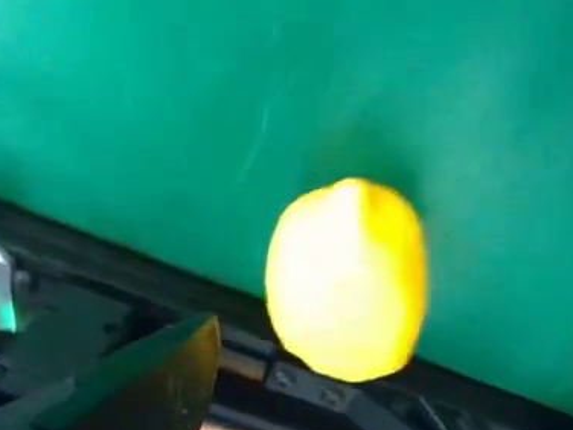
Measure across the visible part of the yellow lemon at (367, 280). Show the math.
Actual size ~ 4.7 cm
Endpoints: (264, 280), (427, 280)
Apparent size = 427 - 264 = 163 px
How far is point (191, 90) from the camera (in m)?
0.15
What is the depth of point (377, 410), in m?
0.20
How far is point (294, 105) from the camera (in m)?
0.15
